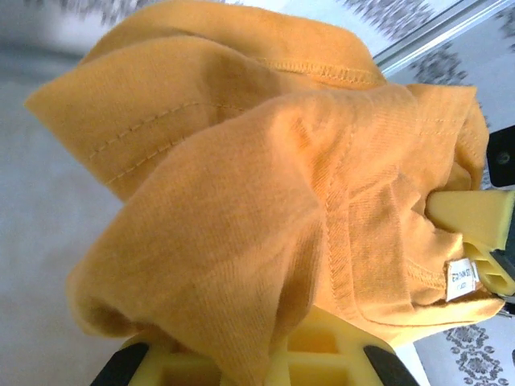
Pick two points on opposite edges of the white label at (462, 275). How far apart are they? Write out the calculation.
Actual size ≈ 1.9 cm
Edges: (461, 296), (463, 258)
Apparent size = √((463 − 461)² + (296 − 258)²) = 38 px
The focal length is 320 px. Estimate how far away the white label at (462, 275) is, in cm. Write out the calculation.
Depth = focal length × actual size / apparent size = 320 × 1.9 / 38 = 16.0 cm
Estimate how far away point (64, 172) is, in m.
0.255
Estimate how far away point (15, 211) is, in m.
0.223
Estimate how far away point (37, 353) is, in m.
0.205
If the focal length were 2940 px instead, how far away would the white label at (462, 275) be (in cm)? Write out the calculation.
Depth = focal length × actual size / apparent size = 2940 × 1.9 / 38 = 147.0 cm
